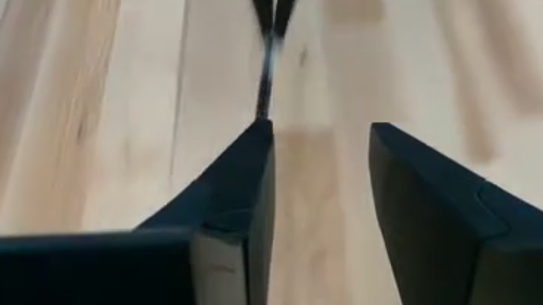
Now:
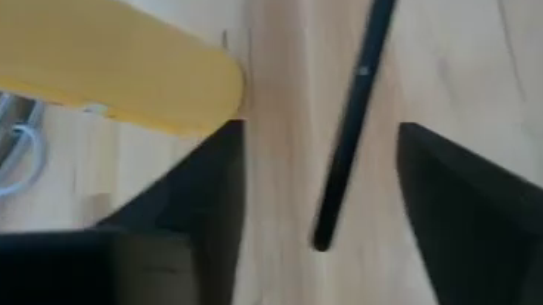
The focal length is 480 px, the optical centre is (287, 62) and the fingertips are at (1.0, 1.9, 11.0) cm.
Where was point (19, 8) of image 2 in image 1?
out of view
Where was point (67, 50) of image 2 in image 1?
out of view
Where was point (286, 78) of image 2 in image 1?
[2, 128]
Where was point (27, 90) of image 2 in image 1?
out of view
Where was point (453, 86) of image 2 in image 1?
[130, 158]
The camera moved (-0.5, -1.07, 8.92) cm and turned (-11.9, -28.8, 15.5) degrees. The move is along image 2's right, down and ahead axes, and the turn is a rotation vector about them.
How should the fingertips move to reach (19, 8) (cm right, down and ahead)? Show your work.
In image 1: out of view, so can't triangulate
Estimated depth ≈ 15.1 cm
Right of the camera = (x - centre x) × depth / focal length = (19 - 287) × 15.1 / 480 = -8.4 cm
Down from the camera = (y - centre y) × depth / focal length = (8 - 62) × 15.1 / 480 = -1.7 cm
Offset = (right, down, depth) - fingertips = (-8.4, -1.7, 15.1) - (1.0, 1.9, 11.0) = (-9.4, -3.6, 4.1) cm
Would closing now pinch that exact spot? no
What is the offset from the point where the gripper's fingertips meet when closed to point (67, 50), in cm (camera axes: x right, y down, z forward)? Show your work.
In image 1: out of view, so can't triangulate
Estimated depth ≈ 16.7 cm
Right of the camera = (x - centre x) × depth / focal length = (67 - 287) × 16.7 / 480 = -7.7 cm
Down from the camera = (y - centre y) × depth / focal length = (50 - 62) × 16.7 / 480 = -0.4 cm
Offset = (right, down, depth) - fingertips = (-7.7, -0.4, 16.7) - (1.0, 1.9, 11.0) = (-8.7, -2.3, 5.7) cm
Would closing now pinch that exact spot? no
